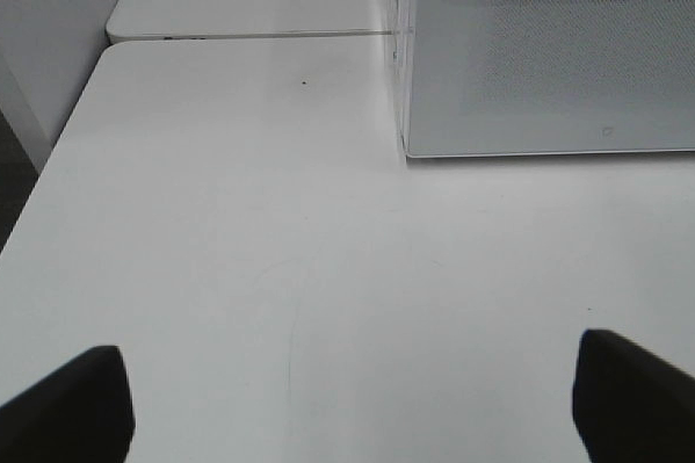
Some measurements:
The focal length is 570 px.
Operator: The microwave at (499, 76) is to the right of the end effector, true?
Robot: Yes
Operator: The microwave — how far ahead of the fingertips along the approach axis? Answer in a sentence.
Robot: Projected onto the approach axis, the distance from the fingertips to the microwave comes to 14.7 inches.
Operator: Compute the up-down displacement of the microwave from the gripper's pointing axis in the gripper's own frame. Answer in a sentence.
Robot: To bring the jaws onto the microwave vertically in the wrist view, the gripper should travel 1.7 inches up.
